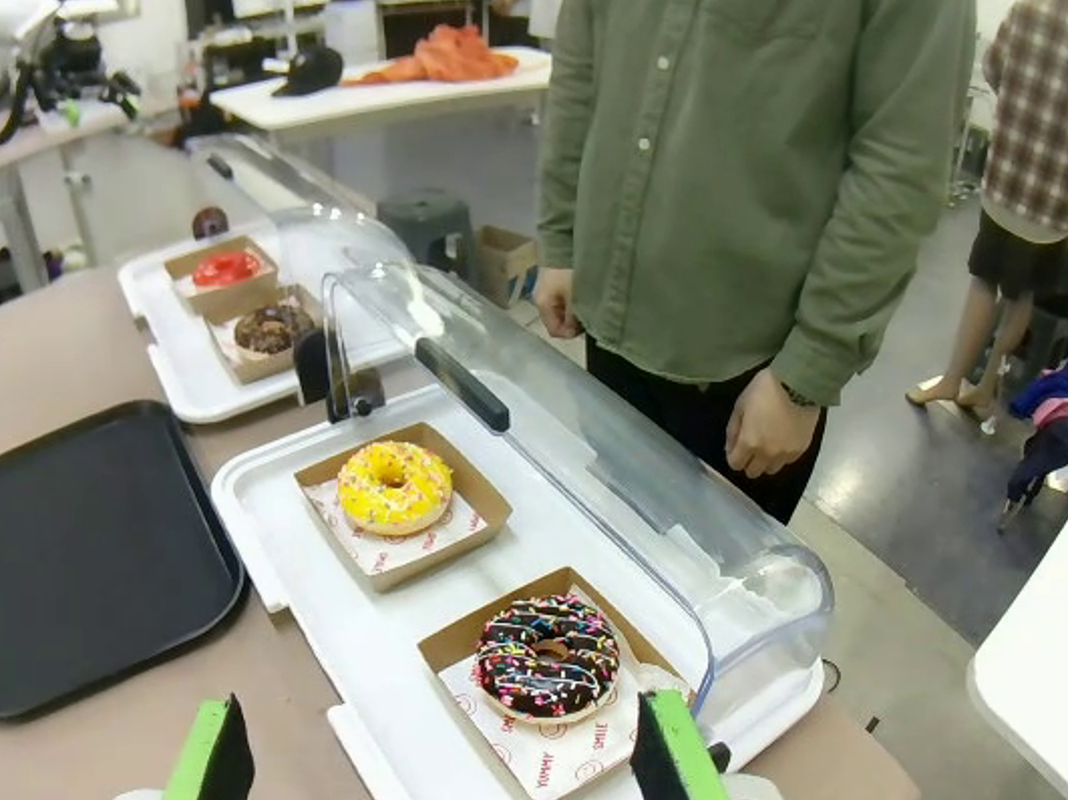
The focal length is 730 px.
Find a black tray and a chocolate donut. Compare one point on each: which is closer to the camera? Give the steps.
Black tray: at (95, 561), depth ~ 56.8 cm
Chocolate donut: at (548, 658), depth ~ 45.2 cm
Compare the depths: 45.2 < 56.8
Answer: chocolate donut
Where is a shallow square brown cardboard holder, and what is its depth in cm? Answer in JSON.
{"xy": [475, 487], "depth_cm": 59.5}
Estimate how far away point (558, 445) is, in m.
0.427
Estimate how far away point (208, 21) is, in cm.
292.0
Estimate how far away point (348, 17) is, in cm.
296.2
